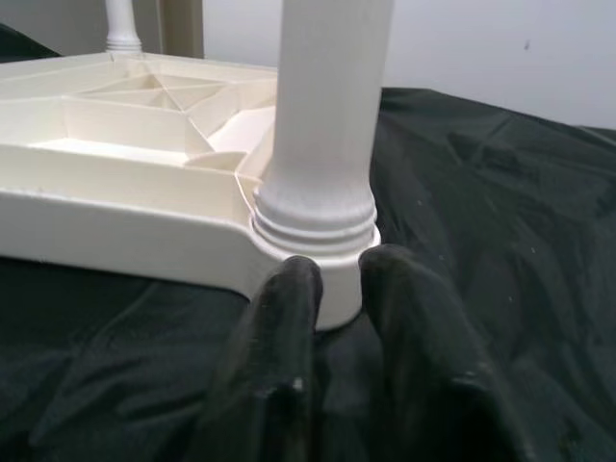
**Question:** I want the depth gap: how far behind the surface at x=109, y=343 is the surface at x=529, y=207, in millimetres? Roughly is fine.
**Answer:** 150 mm

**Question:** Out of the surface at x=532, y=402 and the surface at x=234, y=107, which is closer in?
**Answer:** The surface at x=532, y=402

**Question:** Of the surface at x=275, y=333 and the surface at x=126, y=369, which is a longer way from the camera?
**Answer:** The surface at x=126, y=369

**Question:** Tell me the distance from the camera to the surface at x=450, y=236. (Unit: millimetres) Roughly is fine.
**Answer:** 225 mm

